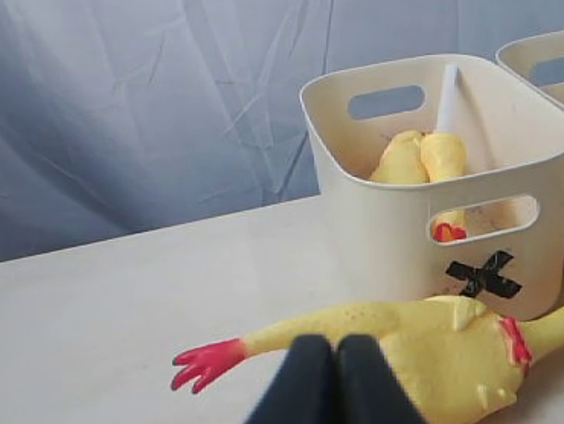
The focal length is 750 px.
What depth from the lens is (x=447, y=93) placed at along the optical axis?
2.314ft

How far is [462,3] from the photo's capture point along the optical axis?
0.87 metres

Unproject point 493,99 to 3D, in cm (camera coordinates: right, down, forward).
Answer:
(18.9, -10.1, 66.1)

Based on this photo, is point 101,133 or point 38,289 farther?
point 101,133

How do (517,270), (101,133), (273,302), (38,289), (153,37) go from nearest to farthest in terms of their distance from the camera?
(517,270) < (273,302) < (38,289) < (153,37) < (101,133)

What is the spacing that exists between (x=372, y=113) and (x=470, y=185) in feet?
0.88

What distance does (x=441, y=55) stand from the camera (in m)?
0.70

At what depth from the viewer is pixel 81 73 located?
2.861ft

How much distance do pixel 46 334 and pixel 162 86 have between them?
0.34 meters

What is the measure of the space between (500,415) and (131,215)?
645mm

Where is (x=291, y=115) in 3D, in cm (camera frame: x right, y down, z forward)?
(1.2, -11.7, 90.3)

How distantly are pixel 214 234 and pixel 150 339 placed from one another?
0.526 ft

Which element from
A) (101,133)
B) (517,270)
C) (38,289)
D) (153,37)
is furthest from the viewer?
(101,133)

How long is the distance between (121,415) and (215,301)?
0.447 feet

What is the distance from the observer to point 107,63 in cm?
86.2

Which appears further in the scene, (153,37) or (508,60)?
(153,37)

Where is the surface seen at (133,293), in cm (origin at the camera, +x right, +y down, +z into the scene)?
(-13.2, 7.2, 68.4)

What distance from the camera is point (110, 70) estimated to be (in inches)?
34.12

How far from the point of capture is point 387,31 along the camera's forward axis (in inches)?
34.11

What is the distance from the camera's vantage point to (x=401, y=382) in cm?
45.0

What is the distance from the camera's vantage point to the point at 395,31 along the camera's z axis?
868 millimetres

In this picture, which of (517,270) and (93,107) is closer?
(517,270)

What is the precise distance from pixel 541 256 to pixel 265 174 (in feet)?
1.55
